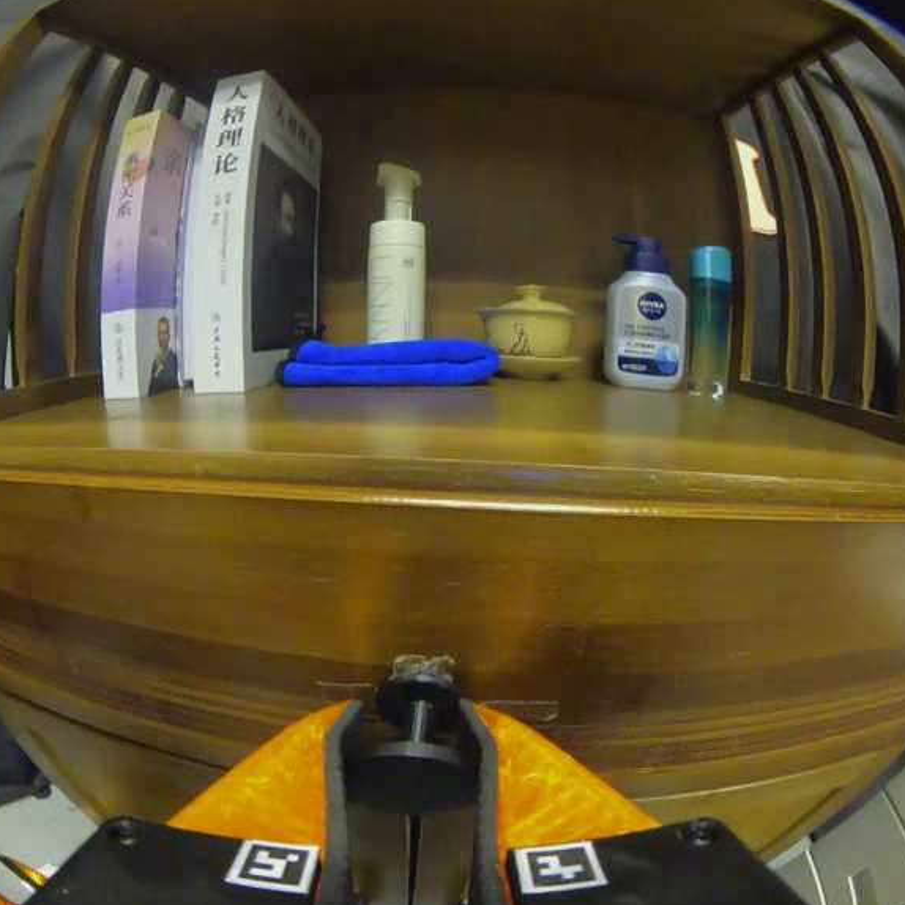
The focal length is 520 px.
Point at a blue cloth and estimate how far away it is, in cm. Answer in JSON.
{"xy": [390, 363], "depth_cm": 30.4}
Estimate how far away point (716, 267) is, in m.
0.311
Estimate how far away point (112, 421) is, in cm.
19.3
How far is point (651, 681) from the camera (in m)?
0.136
